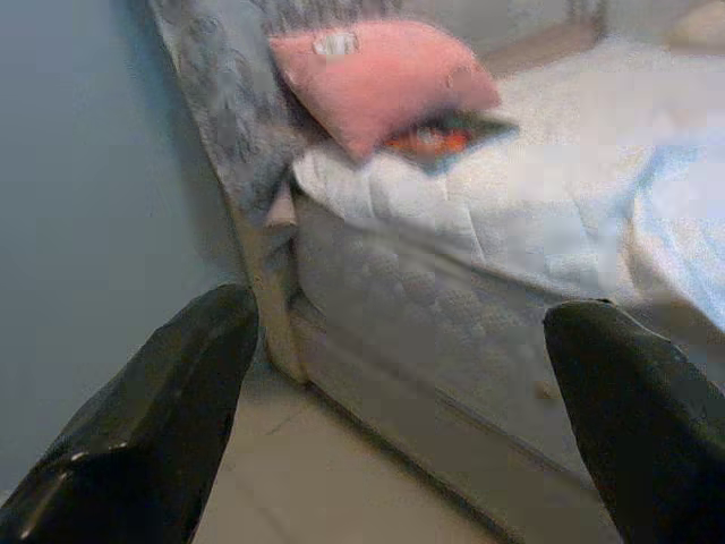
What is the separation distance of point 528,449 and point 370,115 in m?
0.54

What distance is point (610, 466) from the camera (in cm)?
7.9

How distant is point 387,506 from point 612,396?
2.913 ft

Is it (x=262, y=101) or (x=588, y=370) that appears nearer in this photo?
(x=588, y=370)

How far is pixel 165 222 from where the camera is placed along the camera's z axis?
90.1 cm

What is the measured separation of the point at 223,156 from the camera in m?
0.76

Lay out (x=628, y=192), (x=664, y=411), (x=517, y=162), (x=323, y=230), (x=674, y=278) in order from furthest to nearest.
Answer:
(x=323, y=230), (x=517, y=162), (x=628, y=192), (x=674, y=278), (x=664, y=411)

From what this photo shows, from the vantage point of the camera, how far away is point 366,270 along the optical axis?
74.8 cm

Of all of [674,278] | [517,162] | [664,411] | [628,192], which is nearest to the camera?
[664,411]

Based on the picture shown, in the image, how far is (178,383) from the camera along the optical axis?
0.07 m

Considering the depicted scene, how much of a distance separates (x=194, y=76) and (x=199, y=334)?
30.59 inches

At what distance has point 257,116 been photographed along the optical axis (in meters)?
0.77

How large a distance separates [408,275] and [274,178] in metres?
0.30

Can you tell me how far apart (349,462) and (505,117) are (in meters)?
0.74

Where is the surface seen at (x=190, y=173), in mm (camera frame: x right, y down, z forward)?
(-344, -196, 903)

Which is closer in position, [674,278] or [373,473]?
[674,278]

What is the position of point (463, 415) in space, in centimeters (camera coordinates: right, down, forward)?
(14.7, 21.4, 69.8)

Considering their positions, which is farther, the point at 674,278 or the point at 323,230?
the point at 323,230

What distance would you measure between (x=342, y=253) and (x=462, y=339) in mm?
260

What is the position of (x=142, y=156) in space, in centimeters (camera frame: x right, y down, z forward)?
(-40.7, -21.2, 83.4)

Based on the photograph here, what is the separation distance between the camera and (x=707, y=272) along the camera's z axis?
1.355 feet

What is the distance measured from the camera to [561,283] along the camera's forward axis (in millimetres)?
492

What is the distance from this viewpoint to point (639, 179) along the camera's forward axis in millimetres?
536
